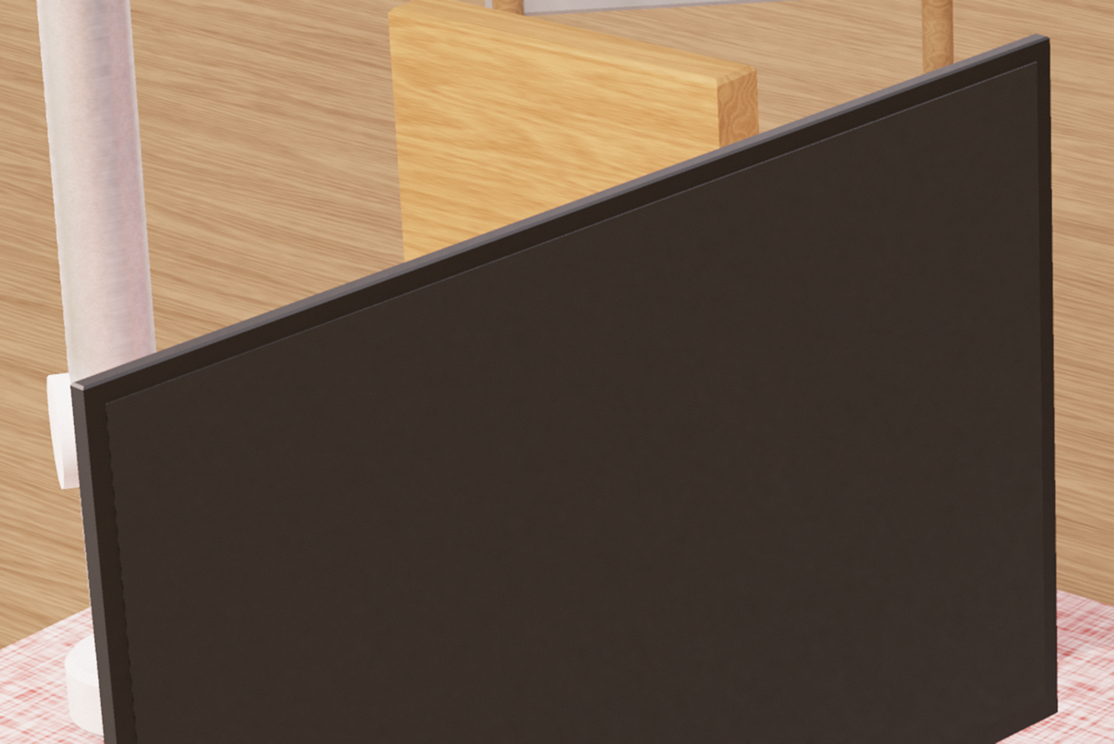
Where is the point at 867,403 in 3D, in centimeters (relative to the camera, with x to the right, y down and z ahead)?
(12.9, 1.3, 195.9)

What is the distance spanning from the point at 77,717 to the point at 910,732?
1.766 feet

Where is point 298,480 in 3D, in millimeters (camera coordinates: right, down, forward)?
(-96, 40, 1750)

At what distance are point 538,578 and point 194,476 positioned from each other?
18.9cm

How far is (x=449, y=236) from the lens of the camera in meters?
3.68

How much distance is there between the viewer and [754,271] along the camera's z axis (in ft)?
6.21

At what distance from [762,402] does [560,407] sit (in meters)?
0.11

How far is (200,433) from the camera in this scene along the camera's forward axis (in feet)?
5.61

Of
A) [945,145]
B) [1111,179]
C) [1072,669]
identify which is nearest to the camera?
[945,145]

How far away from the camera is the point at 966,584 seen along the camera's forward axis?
6.669 ft

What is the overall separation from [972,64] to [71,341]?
0.56m

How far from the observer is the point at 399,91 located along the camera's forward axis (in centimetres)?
366.7

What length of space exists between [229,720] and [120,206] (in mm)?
572

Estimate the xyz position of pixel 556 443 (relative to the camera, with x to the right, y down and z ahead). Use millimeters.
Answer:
(0, 28, 1839)

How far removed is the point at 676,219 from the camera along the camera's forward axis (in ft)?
6.08

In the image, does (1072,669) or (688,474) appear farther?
(1072,669)

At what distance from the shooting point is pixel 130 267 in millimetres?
2298

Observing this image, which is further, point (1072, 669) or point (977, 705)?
point (1072, 669)

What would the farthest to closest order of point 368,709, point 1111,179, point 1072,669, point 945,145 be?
1. point 1111,179
2. point 1072,669
3. point 945,145
4. point 368,709

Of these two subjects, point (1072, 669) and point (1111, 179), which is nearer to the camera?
point (1072, 669)

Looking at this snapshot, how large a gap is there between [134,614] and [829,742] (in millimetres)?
398

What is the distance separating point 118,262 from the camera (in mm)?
2293

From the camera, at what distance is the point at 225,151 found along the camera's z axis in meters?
5.82
